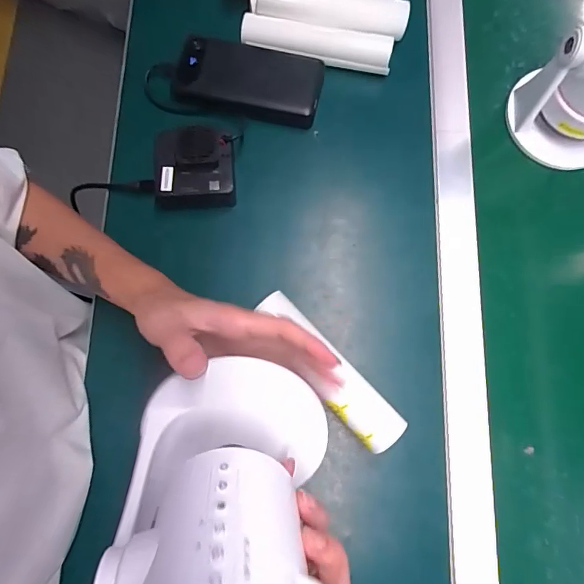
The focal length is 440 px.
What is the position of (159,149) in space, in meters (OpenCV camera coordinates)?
(-0.130, -0.139, 0.428)

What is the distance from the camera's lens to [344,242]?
456 mm

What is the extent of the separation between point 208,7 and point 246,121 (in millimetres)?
197

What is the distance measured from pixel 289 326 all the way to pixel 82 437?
227 mm

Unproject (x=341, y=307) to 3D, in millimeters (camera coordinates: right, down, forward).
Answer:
(50, 15, 443)

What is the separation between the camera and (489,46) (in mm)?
507

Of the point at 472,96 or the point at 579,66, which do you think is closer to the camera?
the point at 579,66

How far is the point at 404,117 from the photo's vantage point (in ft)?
1.57

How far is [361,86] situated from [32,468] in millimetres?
479

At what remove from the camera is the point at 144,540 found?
0.697 feet

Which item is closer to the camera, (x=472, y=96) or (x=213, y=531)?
(x=213, y=531)

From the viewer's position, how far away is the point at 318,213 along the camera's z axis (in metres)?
0.46

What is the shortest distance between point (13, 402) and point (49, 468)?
0.07 meters

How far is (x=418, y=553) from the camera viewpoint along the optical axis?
390 millimetres

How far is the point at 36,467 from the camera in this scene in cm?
32.7

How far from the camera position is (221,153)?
0.44m

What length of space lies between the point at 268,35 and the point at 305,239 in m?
0.22

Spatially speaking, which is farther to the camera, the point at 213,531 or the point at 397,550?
the point at 397,550

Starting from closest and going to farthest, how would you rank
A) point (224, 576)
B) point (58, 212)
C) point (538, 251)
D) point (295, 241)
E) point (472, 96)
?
point (224, 576)
point (58, 212)
point (295, 241)
point (472, 96)
point (538, 251)

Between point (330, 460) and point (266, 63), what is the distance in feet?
1.38

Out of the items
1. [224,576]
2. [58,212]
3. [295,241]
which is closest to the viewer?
[224,576]

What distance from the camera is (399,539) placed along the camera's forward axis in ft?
1.30

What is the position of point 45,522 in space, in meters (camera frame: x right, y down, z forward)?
(-0.182, 0.170, 0.325)
